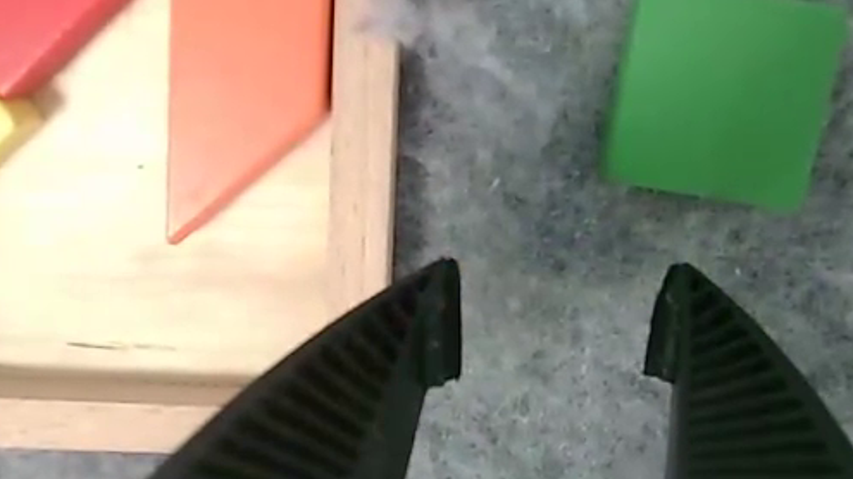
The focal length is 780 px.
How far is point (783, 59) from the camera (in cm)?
13.8
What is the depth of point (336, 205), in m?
0.144
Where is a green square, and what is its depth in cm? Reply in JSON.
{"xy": [728, 90], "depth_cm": 13.9}
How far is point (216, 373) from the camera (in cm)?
15.5
